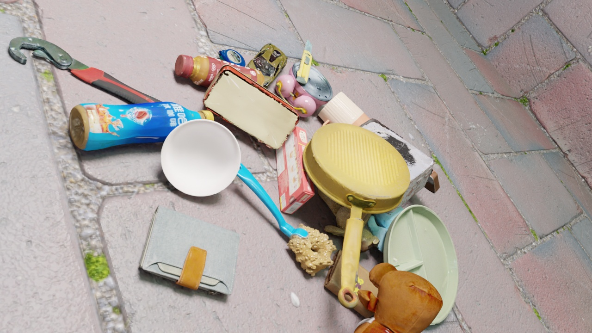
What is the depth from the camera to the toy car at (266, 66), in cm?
96.6
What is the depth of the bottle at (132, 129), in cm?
65.0
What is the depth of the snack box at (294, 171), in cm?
78.3
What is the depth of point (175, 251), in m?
0.570
